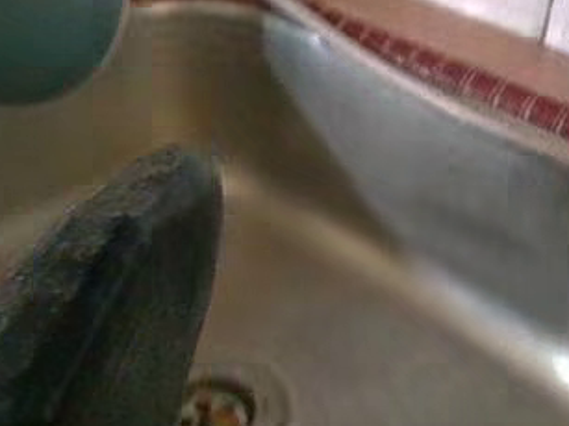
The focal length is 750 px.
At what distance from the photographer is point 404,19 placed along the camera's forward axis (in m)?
0.453

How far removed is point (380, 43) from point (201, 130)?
15.3 cm

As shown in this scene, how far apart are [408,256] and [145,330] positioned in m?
0.402

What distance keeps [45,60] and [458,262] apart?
0.913ft

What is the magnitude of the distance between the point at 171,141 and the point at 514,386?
276 millimetres

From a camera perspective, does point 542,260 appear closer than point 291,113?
Yes

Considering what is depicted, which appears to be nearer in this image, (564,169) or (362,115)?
(564,169)

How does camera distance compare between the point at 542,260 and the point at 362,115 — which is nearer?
the point at 542,260

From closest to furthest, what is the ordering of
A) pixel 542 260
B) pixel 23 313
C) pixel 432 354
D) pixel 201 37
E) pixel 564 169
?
1. pixel 23 313
2. pixel 564 169
3. pixel 542 260
4. pixel 432 354
5. pixel 201 37

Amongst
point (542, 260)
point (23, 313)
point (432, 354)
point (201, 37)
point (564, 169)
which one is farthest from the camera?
point (201, 37)

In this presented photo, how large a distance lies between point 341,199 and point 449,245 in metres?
0.083

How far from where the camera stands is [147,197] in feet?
0.278

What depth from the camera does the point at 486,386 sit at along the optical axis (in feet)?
1.369

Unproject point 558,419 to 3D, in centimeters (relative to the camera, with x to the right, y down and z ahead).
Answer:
(14.5, 11.0, 39.0)

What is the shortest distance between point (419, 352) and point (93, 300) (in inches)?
15.44

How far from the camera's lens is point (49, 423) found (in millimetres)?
60

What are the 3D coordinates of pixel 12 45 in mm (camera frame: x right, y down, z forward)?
(-80, -51, 232)

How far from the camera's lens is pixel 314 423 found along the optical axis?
414mm

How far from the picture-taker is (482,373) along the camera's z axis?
16.69 inches

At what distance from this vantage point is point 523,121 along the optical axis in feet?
1.193

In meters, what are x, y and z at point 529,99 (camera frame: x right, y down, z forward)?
(0.128, -0.059, 0.375)

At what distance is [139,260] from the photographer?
2.93 inches

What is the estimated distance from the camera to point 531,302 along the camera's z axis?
0.409 meters
